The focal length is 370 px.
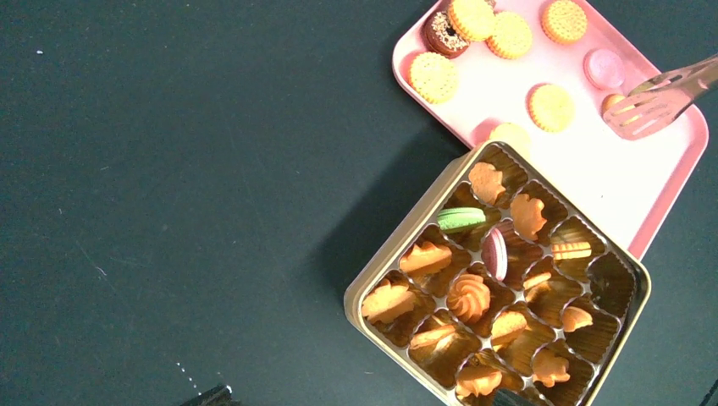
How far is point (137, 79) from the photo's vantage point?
0.29 meters

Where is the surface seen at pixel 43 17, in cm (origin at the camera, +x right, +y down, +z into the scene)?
(-24.8, -14.7, 28.4)

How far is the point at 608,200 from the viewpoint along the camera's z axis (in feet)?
1.18

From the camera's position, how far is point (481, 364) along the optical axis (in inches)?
10.54

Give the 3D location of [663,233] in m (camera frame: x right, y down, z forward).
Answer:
(0.304, 0.027, 0.368)

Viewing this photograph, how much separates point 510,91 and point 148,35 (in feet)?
1.06

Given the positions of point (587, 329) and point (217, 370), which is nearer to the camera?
point (217, 370)

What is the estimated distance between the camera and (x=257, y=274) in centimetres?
28.5

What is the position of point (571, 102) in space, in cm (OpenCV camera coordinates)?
(20.5, -10.2, 35.9)

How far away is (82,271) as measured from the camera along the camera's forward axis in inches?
10.28

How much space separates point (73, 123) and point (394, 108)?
0.835 feet

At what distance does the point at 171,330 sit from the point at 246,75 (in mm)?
209

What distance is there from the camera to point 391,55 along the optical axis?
1.109ft

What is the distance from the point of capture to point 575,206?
28.6 centimetres

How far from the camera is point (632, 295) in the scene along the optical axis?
0.29 m

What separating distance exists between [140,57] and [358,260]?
0.24 m

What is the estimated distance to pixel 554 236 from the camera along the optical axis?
29.7cm

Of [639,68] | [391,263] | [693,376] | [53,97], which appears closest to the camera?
[391,263]

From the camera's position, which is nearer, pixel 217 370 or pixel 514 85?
pixel 217 370

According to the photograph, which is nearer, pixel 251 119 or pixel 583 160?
pixel 251 119

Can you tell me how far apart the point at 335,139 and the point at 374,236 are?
0.290 ft

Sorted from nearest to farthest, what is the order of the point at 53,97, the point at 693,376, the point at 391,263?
the point at 391,263 → the point at 53,97 → the point at 693,376

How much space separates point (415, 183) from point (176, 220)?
0.640 ft
